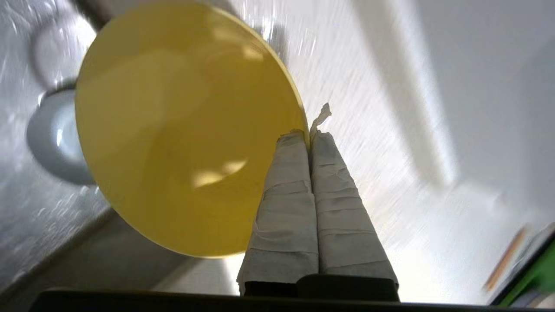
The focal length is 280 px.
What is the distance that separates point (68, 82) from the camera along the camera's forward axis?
0.349 m

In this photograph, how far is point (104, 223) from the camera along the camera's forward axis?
1.348ft

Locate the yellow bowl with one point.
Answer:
(182, 126)

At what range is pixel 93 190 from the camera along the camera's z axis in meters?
0.396
